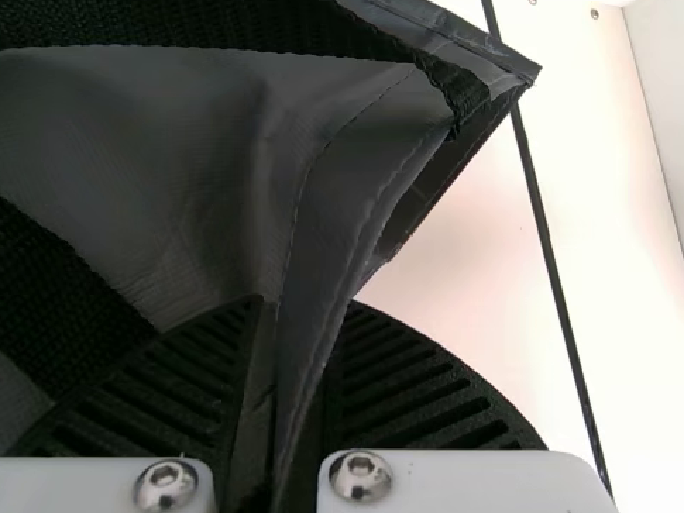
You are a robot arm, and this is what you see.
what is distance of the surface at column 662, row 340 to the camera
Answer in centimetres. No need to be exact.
68
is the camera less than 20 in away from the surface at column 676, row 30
no
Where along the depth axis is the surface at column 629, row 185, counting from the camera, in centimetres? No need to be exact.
69
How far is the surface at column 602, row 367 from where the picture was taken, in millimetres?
595
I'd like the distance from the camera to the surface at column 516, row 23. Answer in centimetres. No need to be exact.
60
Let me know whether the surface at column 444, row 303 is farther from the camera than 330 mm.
yes
